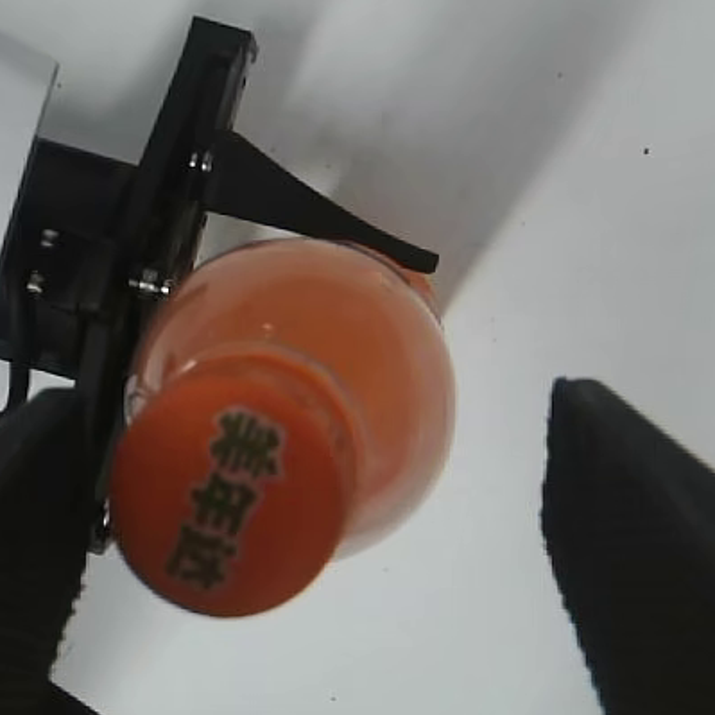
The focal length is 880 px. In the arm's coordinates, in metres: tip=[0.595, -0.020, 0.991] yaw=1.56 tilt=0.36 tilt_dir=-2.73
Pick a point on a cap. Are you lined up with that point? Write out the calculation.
Cap: at (232, 486)
Going straight down, the gripper lands at: (320, 452)
Offset right in the image ≈ -0.007 m
Offset up in the image ≈ 0.003 m
Image right, in the arm's axes = (cos(yaw), sin(yaw)) = (cos(1.56), sin(1.56)) = (0.011, 1.000)
Image up, in the arm's axes = (-sin(yaw), cos(yaw)) = (-1.000, 0.011)
Move = offset right · image right + offset up · image up = -0.007 · (0.011, 1.000) + 0.003 · (-1.000, 0.011) = (-0.003, -0.007) m
Goal = tip + move = (0.595, -0.020) + (-0.003, -0.007) = (0.592, -0.027) m
Length of the move = √((-0.003)² + (-0.007)²) = 0.008 m
Lined up (within 0.02 m)? 0.008 < 0.02, so yes
